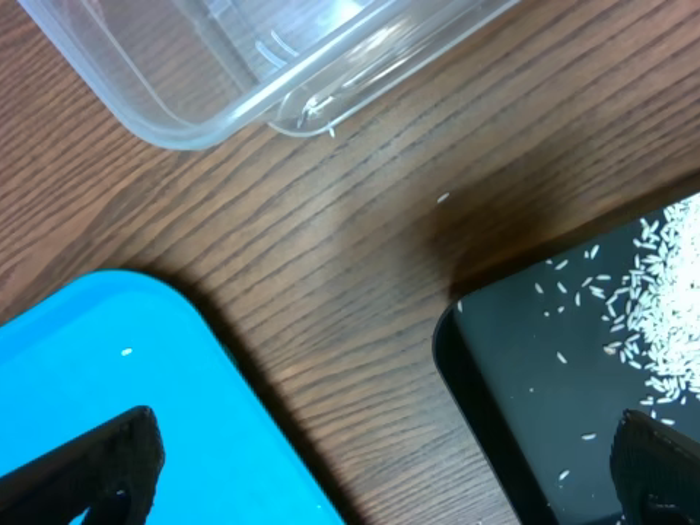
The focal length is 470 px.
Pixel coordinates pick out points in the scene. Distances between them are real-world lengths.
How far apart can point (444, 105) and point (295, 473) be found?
20.8cm

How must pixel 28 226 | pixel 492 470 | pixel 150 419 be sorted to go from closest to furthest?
pixel 150 419 → pixel 492 470 → pixel 28 226

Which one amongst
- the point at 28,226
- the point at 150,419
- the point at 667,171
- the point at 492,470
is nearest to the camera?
the point at 150,419

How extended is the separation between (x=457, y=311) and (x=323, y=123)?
108 millimetres

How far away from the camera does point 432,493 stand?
255 millimetres

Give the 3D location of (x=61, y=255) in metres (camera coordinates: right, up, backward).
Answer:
(-0.150, 0.004, -0.258)

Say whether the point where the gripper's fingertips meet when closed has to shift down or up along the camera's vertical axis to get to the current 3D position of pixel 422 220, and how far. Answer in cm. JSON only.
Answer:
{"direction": "up", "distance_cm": 5.4}

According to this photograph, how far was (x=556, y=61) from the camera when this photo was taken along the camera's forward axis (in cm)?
19.4

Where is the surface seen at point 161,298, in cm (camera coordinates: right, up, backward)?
(-9.6, -1.8, -25.0)

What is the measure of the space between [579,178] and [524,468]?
0.149 meters

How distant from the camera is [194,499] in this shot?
0.919 ft

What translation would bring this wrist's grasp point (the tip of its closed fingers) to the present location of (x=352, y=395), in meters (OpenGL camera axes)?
(-0.005, -0.036, -0.155)

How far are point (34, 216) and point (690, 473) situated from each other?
0.290m

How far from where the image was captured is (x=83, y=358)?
268 mm

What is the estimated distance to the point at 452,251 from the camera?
0.221 metres

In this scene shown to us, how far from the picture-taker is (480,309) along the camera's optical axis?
0.223 metres

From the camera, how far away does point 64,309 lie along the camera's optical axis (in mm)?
254

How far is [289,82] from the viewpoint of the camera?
0.112 m

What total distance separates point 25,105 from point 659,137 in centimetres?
29.6

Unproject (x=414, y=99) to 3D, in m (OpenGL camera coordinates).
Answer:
(0.029, 0.072, -0.208)

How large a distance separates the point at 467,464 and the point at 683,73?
0.691 feet

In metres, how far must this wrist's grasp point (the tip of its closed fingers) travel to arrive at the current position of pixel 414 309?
0.140

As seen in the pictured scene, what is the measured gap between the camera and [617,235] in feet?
0.667

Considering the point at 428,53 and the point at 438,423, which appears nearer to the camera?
the point at 428,53

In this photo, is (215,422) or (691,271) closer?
(691,271)

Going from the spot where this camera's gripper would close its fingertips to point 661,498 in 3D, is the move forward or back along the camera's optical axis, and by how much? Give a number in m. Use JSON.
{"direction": "back", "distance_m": 0.019}

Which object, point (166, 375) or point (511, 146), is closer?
point (511, 146)
